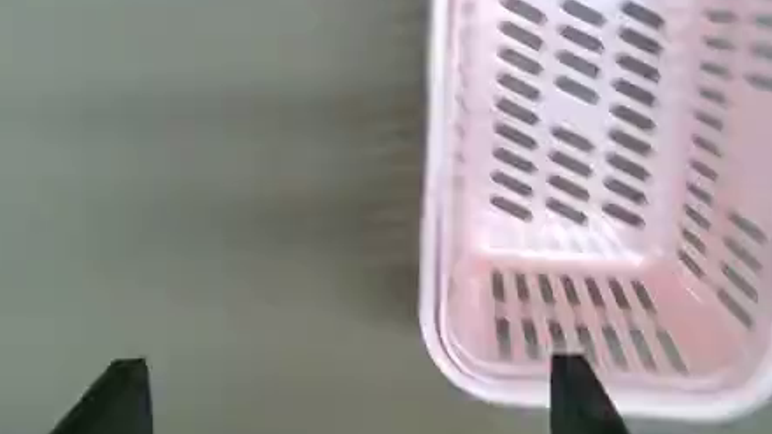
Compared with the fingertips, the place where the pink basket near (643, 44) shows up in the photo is higher.
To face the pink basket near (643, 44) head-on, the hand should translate 0.18m right and 0.07m up.
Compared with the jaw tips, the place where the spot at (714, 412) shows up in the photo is lower.
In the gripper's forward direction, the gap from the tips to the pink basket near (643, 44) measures 0.33m.
